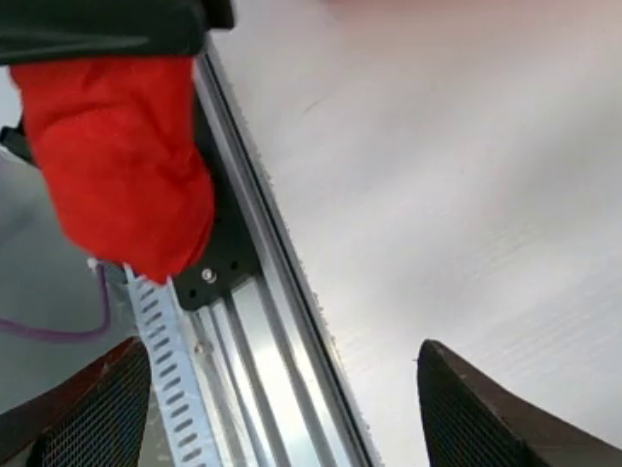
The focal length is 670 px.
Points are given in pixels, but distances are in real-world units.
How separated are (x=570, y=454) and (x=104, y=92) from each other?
124 mm

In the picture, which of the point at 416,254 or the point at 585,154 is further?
the point at 416,254

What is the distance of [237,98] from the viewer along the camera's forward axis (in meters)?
0.525

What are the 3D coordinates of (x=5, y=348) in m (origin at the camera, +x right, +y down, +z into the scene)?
(-0.275, 0.104, 0.587)

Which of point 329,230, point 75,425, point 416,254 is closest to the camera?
point 75,425

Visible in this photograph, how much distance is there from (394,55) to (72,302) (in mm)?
329

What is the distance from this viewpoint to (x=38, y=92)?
160 mm

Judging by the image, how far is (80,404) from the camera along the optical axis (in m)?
0.098

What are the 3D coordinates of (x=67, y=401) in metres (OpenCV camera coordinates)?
(-0.038, 0.026, 0.100)

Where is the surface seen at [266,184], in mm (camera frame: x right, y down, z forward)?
(-33, -35, 490)

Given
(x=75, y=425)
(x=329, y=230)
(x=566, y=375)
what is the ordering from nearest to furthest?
(x=75, y=425), (x=566, y=375), (x=329, y=230)

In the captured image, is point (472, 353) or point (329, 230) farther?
point (329, 230)

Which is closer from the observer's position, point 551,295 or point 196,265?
point 551,295

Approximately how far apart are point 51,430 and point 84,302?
488mm

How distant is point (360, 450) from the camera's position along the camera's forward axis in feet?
1.281

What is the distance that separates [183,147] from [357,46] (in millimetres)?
334

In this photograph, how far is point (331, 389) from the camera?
41.2 centimetres

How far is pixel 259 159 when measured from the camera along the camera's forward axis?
1.638 feet

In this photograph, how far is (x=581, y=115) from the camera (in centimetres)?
38.1

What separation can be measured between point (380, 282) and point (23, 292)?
1.164ft

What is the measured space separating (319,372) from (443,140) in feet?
0.541

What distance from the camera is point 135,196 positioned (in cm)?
16.7

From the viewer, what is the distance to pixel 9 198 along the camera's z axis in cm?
64.8
